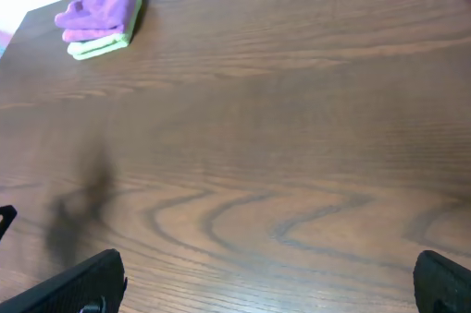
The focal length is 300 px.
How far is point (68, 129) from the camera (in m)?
0.565
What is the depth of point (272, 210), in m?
0.347
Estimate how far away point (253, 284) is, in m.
0.323
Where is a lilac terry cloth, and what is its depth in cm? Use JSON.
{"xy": [89, 14], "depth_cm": 57.1}
